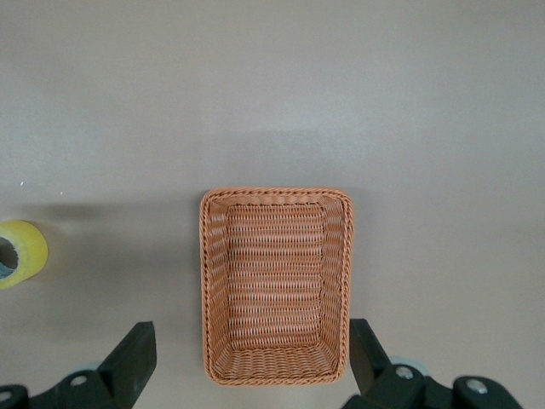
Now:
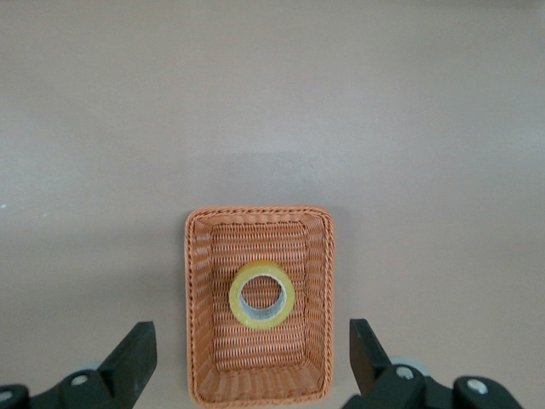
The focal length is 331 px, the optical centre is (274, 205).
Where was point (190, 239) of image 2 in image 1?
[205, 220]
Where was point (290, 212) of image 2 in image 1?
[308, 194]
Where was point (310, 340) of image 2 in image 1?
[325, 323]
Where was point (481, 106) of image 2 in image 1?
[521, 81]
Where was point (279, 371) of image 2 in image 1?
[293, 351]
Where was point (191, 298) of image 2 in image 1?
[206, 279]
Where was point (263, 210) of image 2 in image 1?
[280, 192]
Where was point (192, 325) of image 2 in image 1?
[207, 305]
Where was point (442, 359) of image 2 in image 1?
[460, 346]
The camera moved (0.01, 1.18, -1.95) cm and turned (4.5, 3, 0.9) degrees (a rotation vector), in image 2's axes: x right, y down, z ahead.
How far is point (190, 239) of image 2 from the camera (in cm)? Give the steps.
Match in image 1: (205, 220)
Lens distortion: small
With the camera's turn undone = (205, 220) rotated by (-4.5, -3, -0.9) degrees = (187, 248)
Parallax in y = 248 - 239 = 9 px, too small to triangulate
Depth ≈ 53.5 cm
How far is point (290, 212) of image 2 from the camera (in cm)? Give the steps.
Match in image 1: (308, 194)
Lens distortion: small
With the camera's turn undone = (308, 194) rotated by (-4.5, -3, -0.9) degrees = (291, 220)
Parallax in y = 220 - 212 = 8 px, too small to triangulate
Depth ≈ 54.5 cm
